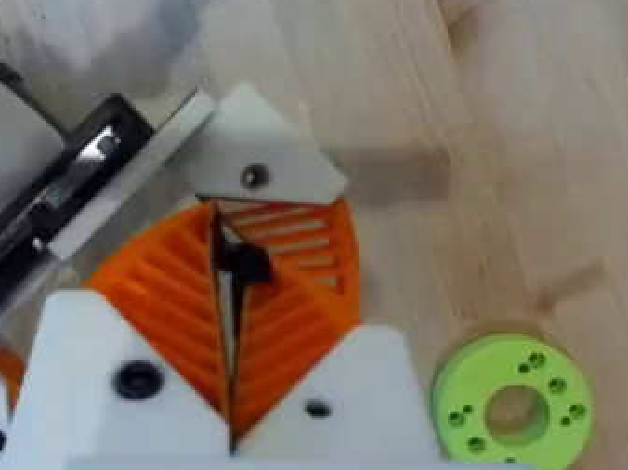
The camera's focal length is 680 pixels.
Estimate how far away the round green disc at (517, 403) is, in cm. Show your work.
True size ≈ 9.0 cm
Edges: (433, 385), (591, 419)
Size in pixels = sqrt((591 - 433)^2 + (419 - 385)^2) = 162 px
Depth = focal length * true size / size in pixels = 680 * 9.0 / 162 = 37.8 cm
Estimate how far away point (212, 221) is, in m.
0.183
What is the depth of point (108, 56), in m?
0.405
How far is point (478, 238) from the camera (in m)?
0.403
